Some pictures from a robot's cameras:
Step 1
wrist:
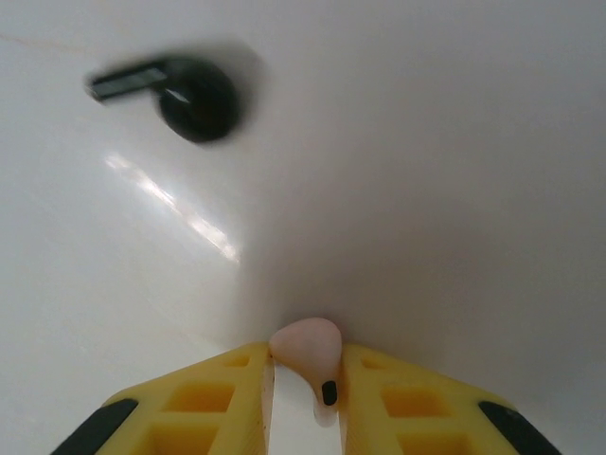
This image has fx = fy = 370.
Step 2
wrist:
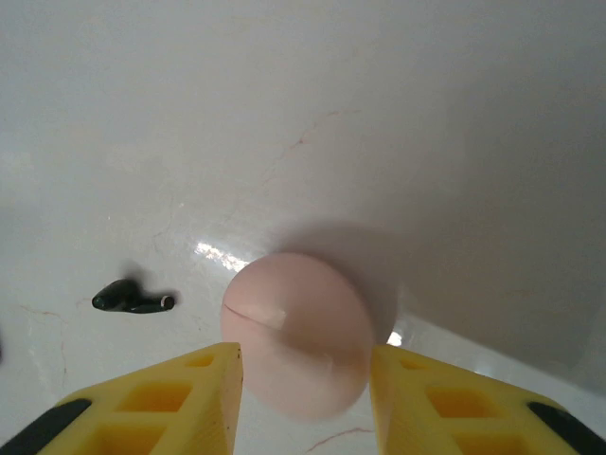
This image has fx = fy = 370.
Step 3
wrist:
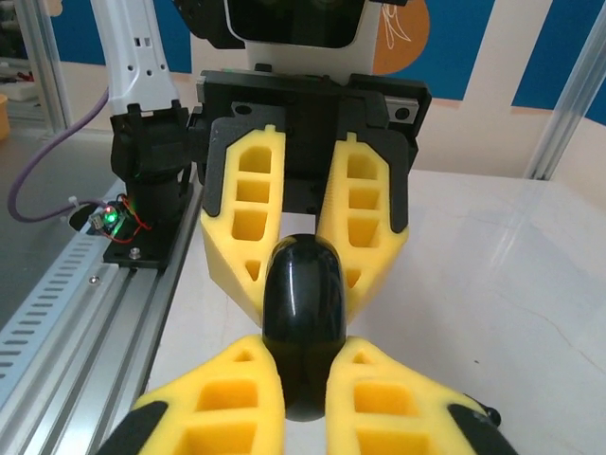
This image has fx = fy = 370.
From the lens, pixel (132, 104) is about 0.368m away.
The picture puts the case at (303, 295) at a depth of 0.082m.
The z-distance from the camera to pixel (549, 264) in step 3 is 0.507m.
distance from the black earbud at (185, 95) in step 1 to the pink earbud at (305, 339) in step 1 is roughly 0.056m
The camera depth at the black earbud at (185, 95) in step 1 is 0.069m.
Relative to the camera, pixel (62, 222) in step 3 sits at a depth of 0.461m.
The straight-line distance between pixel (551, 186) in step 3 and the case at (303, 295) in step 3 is 0.858m.
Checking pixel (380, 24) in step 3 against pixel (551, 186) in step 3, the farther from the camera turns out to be pixel (551, 186) in step 3.
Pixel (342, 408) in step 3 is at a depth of 0.061m.
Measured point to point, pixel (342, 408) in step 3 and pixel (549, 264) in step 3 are 0.558m apart.
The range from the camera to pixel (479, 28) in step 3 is 0.676m.
